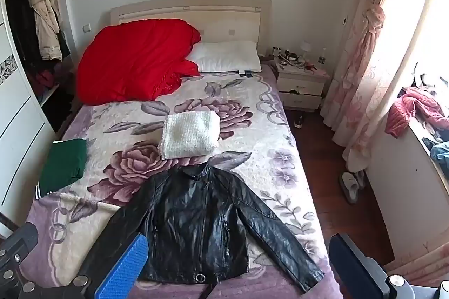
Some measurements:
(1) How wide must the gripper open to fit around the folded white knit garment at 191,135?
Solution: 246 mm
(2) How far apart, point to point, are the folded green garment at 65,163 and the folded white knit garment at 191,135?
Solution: 641 mm
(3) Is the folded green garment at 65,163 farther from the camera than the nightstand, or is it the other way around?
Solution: the nightstand
